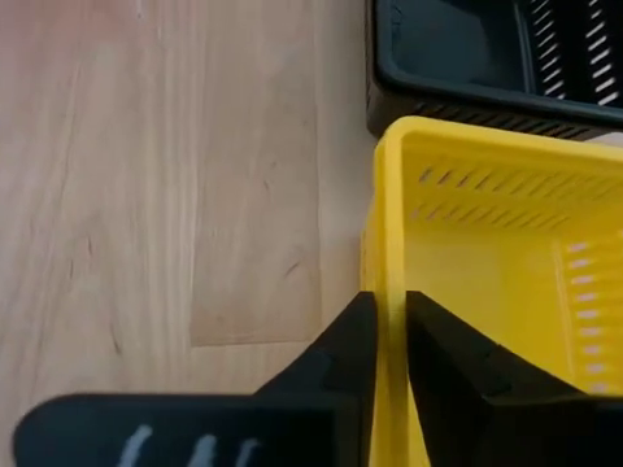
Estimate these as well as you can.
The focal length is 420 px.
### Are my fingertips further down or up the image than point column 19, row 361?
up

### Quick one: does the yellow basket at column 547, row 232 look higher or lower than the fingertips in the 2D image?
higher

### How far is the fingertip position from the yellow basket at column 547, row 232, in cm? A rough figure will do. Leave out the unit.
10

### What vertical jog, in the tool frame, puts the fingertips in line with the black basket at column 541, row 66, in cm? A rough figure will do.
6 up

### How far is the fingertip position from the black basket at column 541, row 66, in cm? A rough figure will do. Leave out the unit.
17

